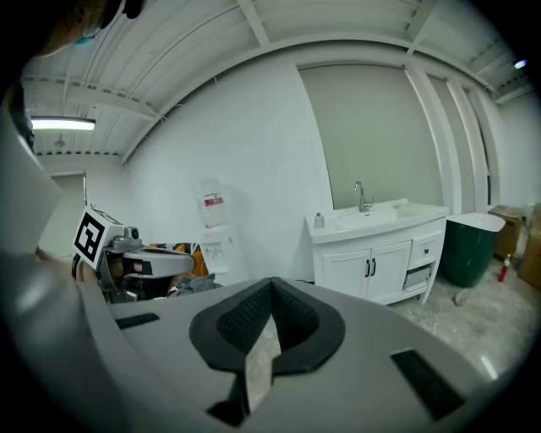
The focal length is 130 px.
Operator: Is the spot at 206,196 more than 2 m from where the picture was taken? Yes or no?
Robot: No
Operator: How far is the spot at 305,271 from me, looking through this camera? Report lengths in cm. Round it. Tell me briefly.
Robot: The spot at 305,271 sits 125 cm from the camera.
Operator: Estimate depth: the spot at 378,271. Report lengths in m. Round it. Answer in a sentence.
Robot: Along the camera's viewing axis, the spot at 378,271 is 0.61 m out.
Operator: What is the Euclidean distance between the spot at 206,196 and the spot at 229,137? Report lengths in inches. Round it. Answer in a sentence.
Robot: The vector from the spot at 206,196 to the spot at 229,137 has a length of 28 in.
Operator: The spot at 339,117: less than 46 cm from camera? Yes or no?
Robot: No
